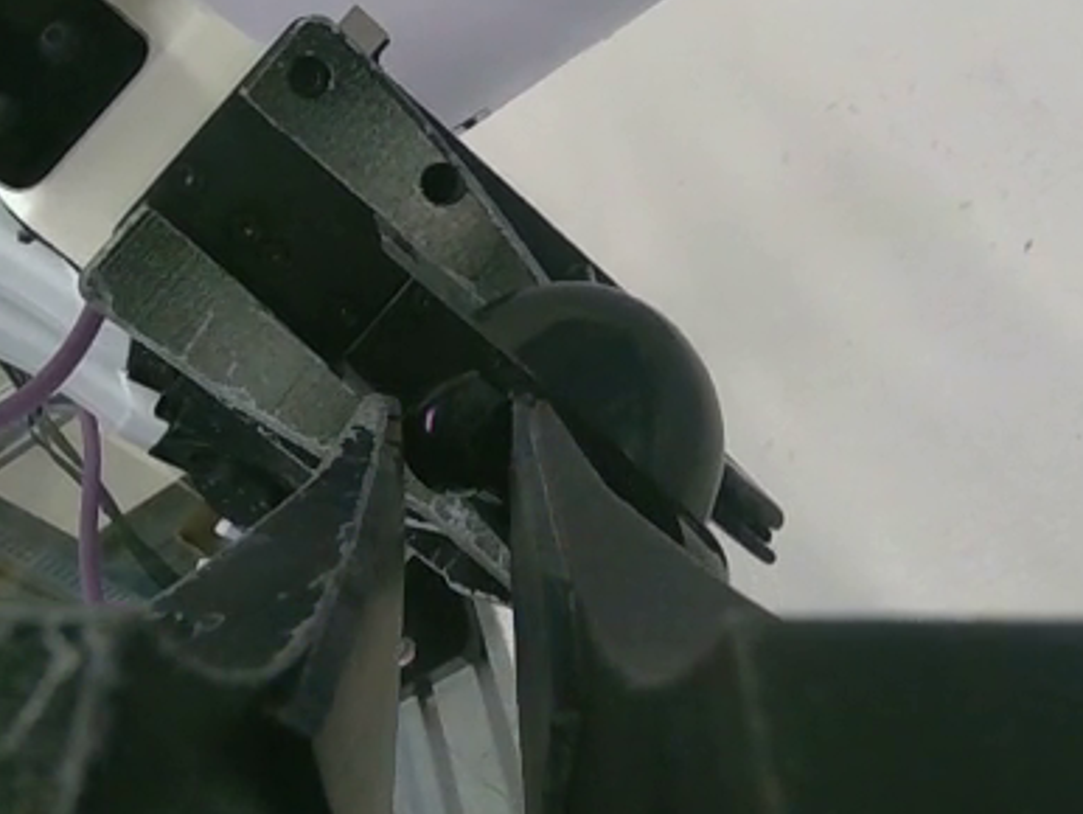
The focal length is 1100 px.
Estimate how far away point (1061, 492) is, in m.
0.384
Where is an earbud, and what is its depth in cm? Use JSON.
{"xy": [464, 425], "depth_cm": 14.5}
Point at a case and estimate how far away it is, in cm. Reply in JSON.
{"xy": [615, 383], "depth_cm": 14.9}
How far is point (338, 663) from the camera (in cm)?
6.7
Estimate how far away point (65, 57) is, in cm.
20.6
